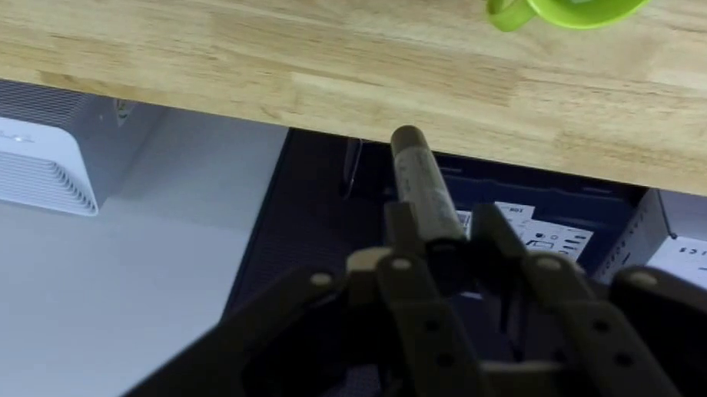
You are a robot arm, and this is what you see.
### What is the distance between pixel column 49, row 22 and pixel column 309, row 219, measured point to point in inches? Roughly is fine.
Pixel column 49, row 22 and pixel column 309, row 219 are 26 inches apart.

### I want to know how far pixel column 66, row 340 is from the camera. Give it in inches. Roughly is fine.
In this image, the depth of pixel column 66, row 340 is roughly 39 inches.

### Of pixel column 622, row 34 and pixel column 331, row 139, which has the smaller depth?
Comparing how far pixel column 622, row 34 and pixel column 331, row 139 are from the camera, the nearer is pixel column 622, row 34.

### Can you tell how far pixel column 608, row 86 is from the camera in inches? Roughly is fine.
Relative to the camera, pixel column 608, row 86 sits at a depth of 20 inches.

